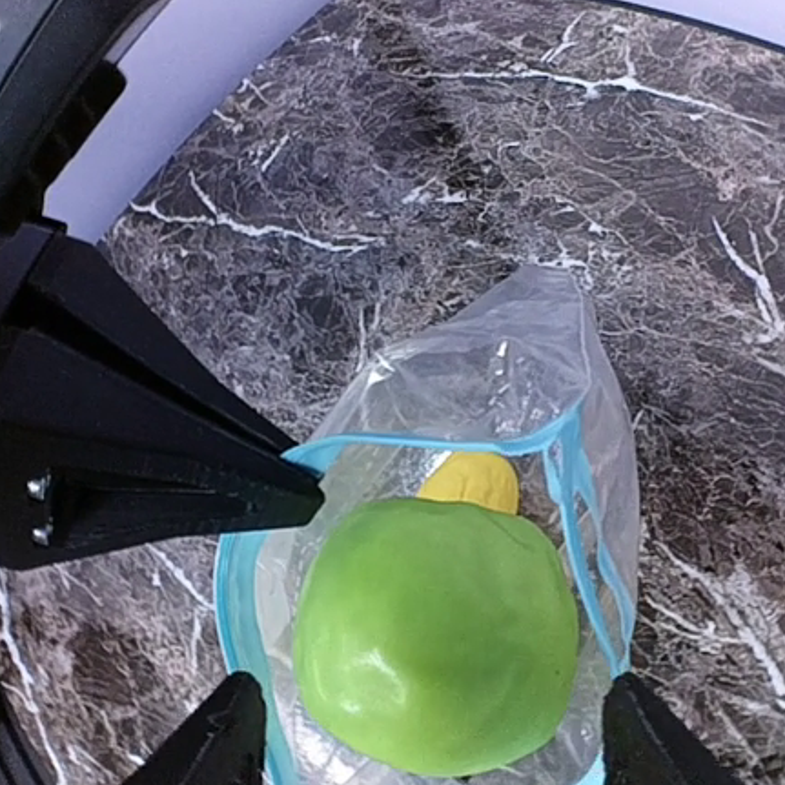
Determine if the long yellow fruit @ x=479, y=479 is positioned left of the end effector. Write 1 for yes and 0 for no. 0
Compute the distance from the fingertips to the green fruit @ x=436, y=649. About 32mm
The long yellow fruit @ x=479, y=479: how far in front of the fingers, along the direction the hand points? About 146mm
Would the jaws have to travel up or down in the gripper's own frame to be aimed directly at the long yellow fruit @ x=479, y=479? Down
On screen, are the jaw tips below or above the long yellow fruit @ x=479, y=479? Below
